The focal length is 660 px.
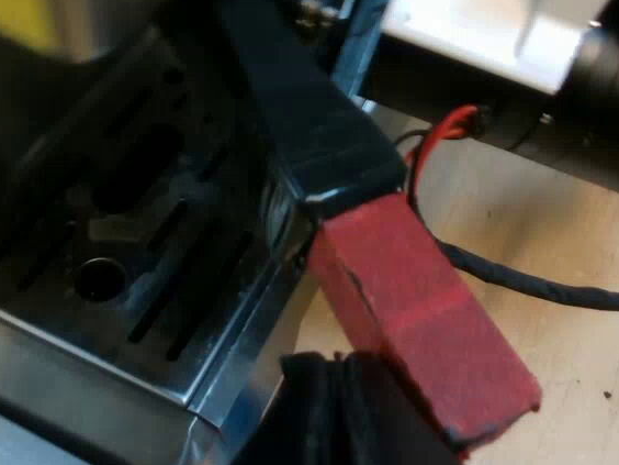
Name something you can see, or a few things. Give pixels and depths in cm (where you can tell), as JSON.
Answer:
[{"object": "long dark handle", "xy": [310, 119]}, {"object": "silver espresso machine", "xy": [79, 355], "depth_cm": 23.7}, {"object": "slotted steel drip tray", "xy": [123, 251], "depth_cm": 26.4}]

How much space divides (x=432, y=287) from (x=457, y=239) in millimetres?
258

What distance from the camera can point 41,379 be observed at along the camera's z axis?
9.16 inches

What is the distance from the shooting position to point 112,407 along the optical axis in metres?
0.230

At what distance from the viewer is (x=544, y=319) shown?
0.346 metres

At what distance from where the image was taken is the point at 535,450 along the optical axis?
0.998ft

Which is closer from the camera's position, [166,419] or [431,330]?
[431,330]

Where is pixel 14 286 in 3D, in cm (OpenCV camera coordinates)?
(-10.9, 2.0, 24.9)

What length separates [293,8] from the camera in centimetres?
18.0

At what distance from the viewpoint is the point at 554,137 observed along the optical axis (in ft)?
0.645

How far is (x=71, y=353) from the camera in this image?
0.779ft

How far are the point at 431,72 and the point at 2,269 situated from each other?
0.173m

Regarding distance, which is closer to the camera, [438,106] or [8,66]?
[438,106]

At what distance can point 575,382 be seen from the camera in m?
0.328

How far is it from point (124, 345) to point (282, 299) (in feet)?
0.211

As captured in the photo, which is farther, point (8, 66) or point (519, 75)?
point (8, 66)

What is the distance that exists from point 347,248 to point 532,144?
10.5 centimetres

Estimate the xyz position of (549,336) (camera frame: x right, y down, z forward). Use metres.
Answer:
(0.123, 0.054, 0.341)
